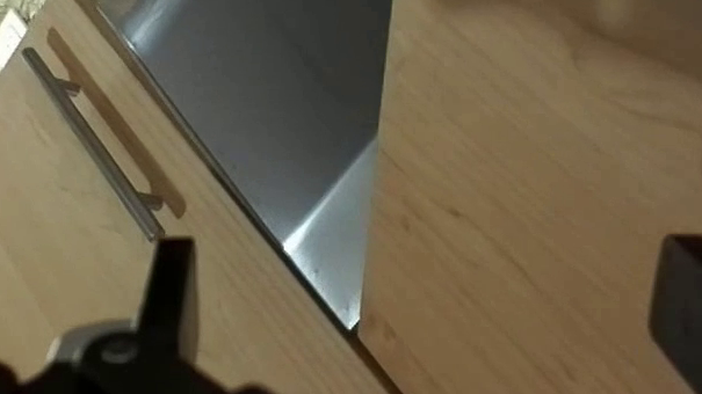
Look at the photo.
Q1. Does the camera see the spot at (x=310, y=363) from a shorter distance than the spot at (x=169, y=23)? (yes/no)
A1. No

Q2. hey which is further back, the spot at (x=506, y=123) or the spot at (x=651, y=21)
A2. The spot at (x=506, y=123)

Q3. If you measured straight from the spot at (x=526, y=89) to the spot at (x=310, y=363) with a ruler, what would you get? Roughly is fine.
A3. ~266 mm

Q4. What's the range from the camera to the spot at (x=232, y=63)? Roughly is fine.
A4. ~414 mm

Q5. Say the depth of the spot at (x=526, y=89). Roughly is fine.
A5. ~260 mm

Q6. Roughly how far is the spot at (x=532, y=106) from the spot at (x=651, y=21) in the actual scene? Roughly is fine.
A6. ~58 mm

